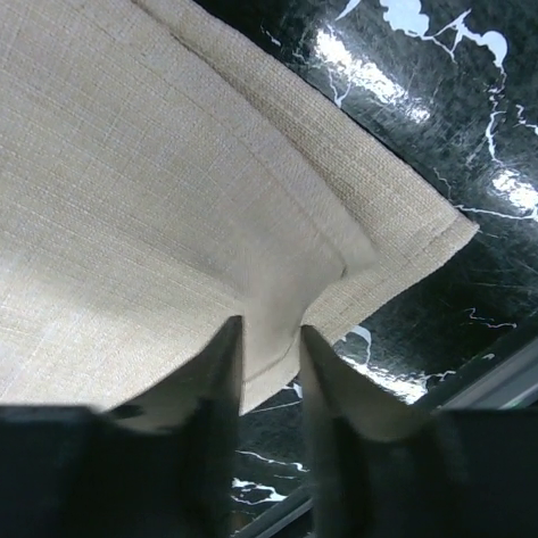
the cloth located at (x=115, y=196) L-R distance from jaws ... 4.6 centimeters left
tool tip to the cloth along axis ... 2.3 centimeters
